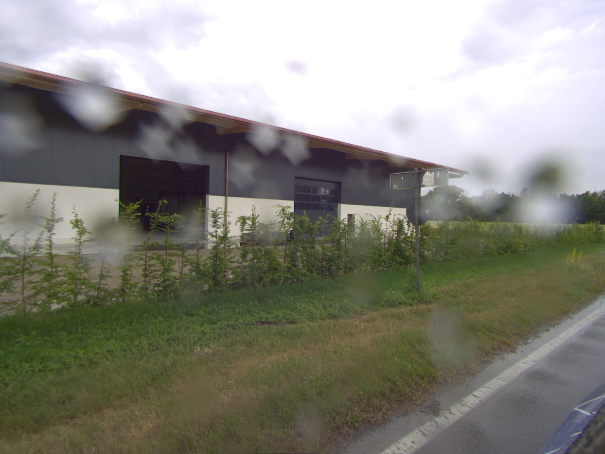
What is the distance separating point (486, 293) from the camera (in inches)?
339

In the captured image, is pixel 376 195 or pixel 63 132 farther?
pixel 376 195

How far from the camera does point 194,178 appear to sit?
48439mm

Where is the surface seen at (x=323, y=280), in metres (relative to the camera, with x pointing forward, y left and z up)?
(9.46, -0.51, -1.28)

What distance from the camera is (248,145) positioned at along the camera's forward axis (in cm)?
2779

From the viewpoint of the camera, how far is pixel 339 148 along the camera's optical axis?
1231 inches

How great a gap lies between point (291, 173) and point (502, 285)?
22.8m

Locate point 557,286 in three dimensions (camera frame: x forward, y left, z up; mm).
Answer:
(8696, -5706, -1279)

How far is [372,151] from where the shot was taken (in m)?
30.1

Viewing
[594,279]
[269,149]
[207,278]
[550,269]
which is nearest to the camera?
[207,278]

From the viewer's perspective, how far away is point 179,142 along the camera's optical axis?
24022mm

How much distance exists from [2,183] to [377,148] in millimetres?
24509

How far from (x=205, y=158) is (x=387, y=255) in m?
17.3

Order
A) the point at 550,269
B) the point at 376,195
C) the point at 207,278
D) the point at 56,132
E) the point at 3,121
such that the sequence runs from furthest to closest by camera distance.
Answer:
the point at 376,195, the point at 56,132, the point at 3,121, the point at 550,269, the point at 207,278

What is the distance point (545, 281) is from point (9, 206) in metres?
22.4

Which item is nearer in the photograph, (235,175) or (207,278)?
(207,278)

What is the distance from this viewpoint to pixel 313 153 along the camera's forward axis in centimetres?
3254

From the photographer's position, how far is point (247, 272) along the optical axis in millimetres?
8279

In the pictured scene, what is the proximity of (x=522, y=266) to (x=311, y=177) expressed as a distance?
806 inches

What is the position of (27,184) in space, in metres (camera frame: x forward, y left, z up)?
(18.47, 14.05, 2.07)

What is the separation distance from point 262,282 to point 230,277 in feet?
2.63

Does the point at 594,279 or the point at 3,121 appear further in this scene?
the point at 3,121

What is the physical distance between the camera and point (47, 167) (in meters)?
19.0
